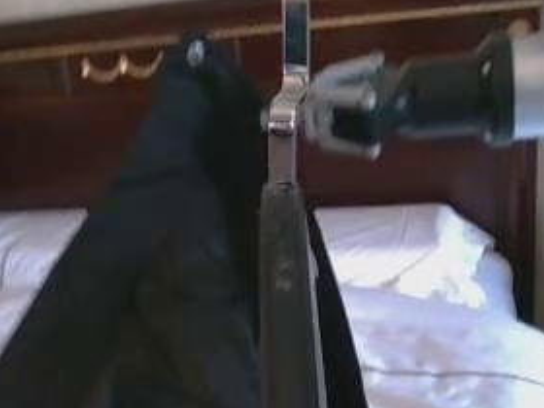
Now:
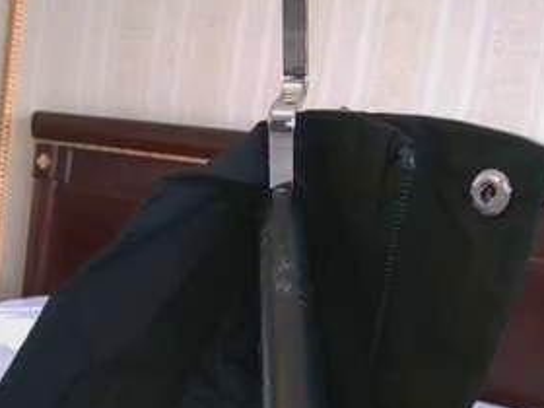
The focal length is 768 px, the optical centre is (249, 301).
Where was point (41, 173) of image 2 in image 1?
out of view
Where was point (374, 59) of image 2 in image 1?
out of view
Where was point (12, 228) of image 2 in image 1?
out of view
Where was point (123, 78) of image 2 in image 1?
out of view
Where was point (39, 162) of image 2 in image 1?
out of view
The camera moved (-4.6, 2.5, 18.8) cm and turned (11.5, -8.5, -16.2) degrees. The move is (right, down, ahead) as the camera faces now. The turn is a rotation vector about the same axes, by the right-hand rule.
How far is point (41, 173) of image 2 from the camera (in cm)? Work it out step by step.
In image 1: out of view, so can't triangulate
Depth ≈ 229.0 cm
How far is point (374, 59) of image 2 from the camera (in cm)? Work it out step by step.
In image 1: out of view, so can't triangulate
Depth ≈ 185.4 cm
